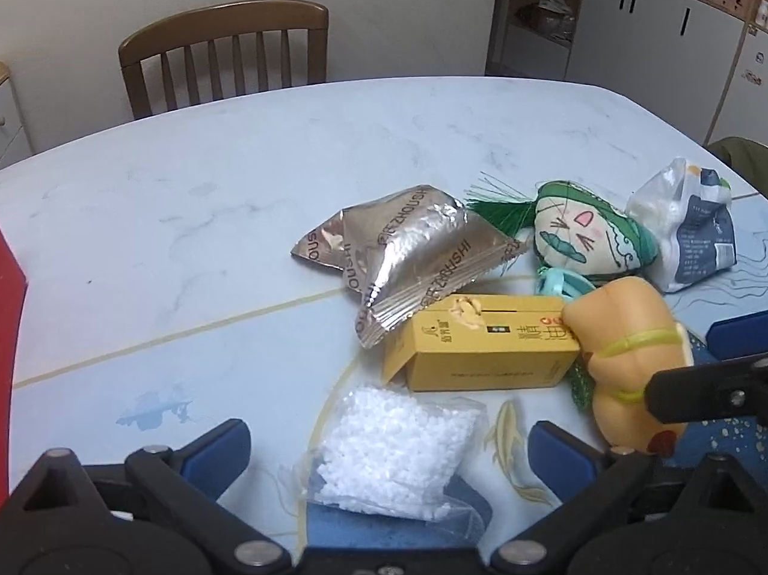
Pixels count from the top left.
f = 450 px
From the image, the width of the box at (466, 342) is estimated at 4.0 centimeters.
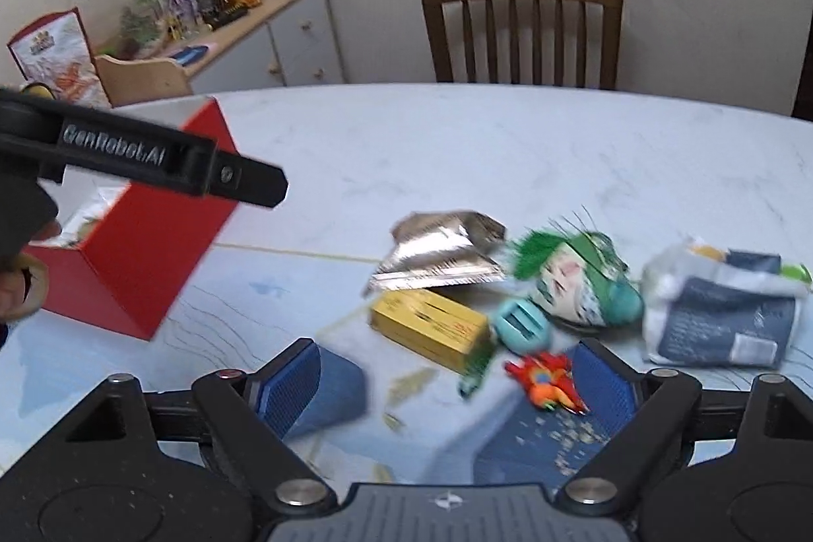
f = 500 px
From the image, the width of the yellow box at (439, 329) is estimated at 4.0 centimeters.
